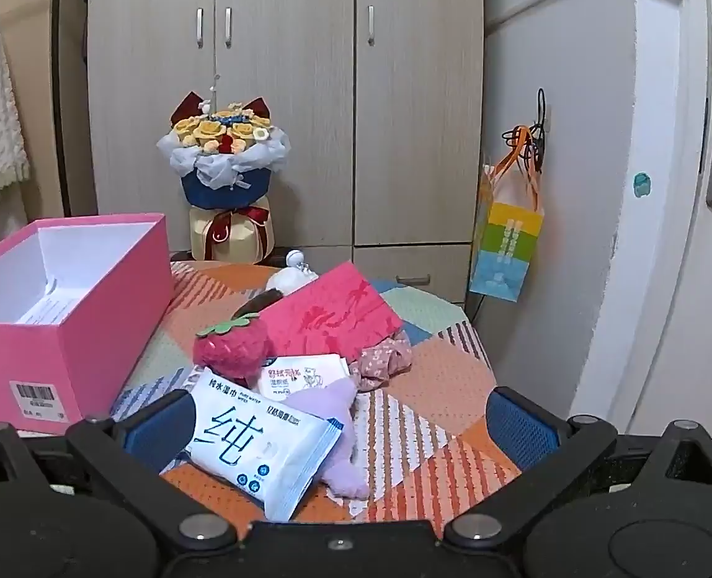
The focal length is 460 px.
Seen from the camera, the surface at 43,417 lies at a depth of 31 cm.
The distance from the camera to the surface at 196,104 is 92 cm.
Measured from the camera, the surface at 578,260 is 74 cm away.
The 3D distance between the surface at 578,260 and the surface at 67,348 comes to 75 cm.
Looking through the camera, the surface at 67,348 is about 29 cm away.
In camera coordinates, the surface at 311,330 has a depth of 43 cm.
Between the surface at 33,30 and the surface at 196,104, the distance is 68 cm.
